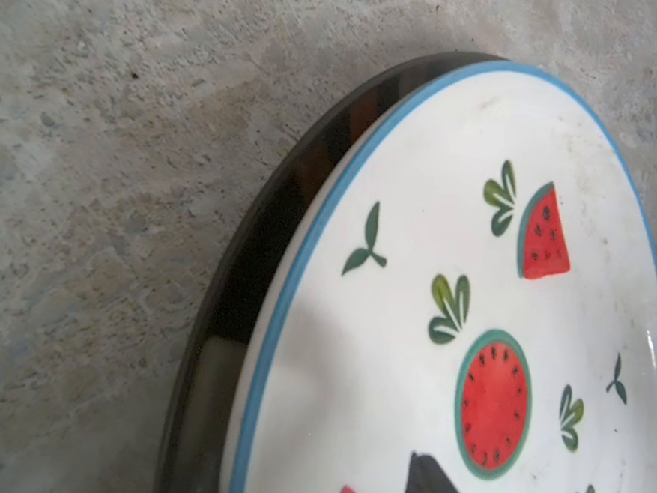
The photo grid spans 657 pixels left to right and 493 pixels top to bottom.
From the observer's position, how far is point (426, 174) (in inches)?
5.38

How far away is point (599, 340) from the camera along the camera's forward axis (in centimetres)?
20.4

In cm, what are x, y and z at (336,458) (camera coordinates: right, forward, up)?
(0.2, 12.0, -4.5)

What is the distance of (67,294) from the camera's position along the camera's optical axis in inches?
4.22

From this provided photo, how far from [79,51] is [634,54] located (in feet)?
0.941

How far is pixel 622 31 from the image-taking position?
267mm

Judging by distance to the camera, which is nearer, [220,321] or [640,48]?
[220,321]

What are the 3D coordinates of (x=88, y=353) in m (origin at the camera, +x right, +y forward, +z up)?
(-0.052, 0.110, -0.021)

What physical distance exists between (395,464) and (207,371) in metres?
0.062

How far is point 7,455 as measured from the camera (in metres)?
0.102

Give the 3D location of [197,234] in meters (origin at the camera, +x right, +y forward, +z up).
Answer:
(-0.033, 0.124, 0.003)

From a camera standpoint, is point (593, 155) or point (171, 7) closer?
point (171, 7)

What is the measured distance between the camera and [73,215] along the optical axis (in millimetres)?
107

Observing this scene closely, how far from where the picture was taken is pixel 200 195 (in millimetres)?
124

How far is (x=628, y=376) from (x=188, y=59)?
0.673 ft

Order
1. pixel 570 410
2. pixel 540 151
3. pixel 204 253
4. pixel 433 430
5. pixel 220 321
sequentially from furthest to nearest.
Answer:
pixel 570 410 → pixel 540 151 → pixel 433 430 → pixel 204 253 → pixel 220 321

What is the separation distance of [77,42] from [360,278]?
83 millimetres

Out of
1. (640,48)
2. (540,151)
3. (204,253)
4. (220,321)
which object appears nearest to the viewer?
(220,321)

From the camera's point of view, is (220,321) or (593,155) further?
(593,155)

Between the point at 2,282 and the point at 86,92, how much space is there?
41 millimetres

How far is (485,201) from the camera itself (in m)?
0.157

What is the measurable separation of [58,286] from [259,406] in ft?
0.174

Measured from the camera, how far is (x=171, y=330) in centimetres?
12.1
